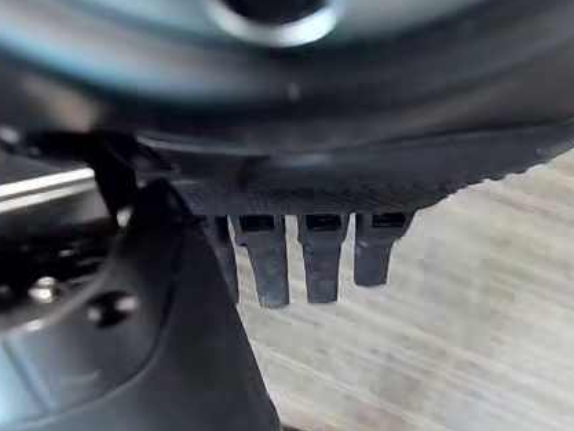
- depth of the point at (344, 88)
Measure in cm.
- 5.9cm
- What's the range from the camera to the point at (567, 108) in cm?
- 7.1cm
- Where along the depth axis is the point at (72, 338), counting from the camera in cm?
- 5.0cm
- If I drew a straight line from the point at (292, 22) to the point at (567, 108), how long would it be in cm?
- 5.1cm
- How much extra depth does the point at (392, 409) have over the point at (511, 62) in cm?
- 53.6cm
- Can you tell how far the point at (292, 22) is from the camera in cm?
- 5.4cm
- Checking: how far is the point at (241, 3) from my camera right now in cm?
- 5.3cm
